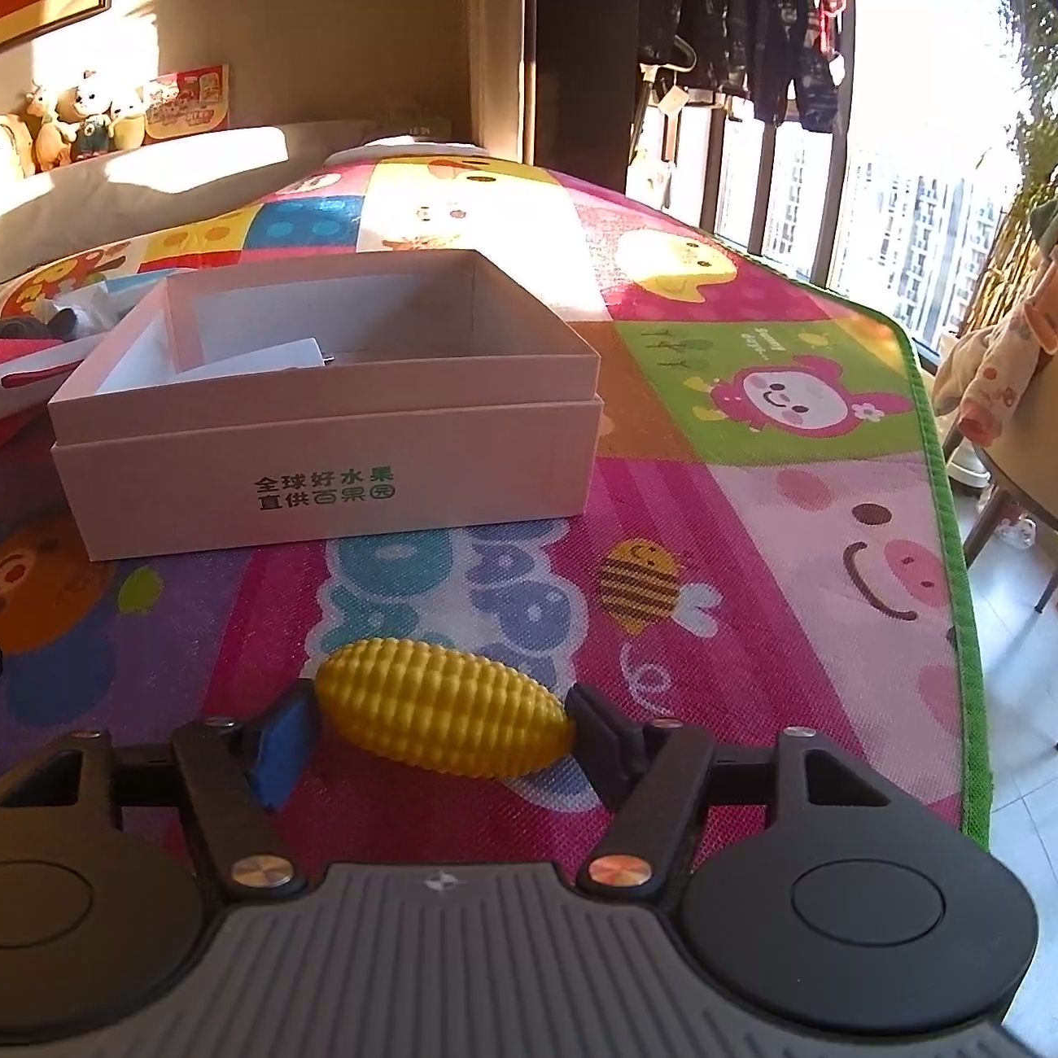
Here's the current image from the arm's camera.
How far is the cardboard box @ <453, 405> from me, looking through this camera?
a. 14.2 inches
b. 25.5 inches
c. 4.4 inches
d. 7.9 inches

d.

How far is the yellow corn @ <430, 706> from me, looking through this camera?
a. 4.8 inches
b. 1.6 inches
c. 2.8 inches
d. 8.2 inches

a.

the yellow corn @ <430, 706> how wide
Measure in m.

0.026 meters

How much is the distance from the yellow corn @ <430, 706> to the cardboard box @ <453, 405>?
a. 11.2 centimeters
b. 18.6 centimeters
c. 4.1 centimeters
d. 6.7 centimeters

a.

